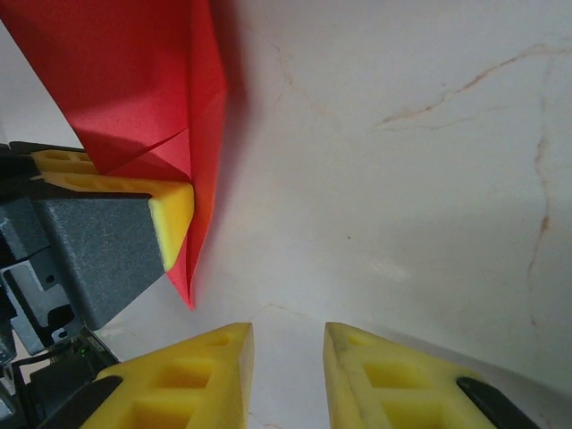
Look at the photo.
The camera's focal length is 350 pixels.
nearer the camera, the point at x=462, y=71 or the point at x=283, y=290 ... point at x=462, y=71
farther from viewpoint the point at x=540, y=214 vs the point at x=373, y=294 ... point at x=373, y=294
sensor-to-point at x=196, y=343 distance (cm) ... 7.7
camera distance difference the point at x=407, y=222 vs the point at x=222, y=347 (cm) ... 2.1
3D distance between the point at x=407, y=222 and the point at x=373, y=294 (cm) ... 2.8
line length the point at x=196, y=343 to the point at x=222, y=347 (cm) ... 0.6
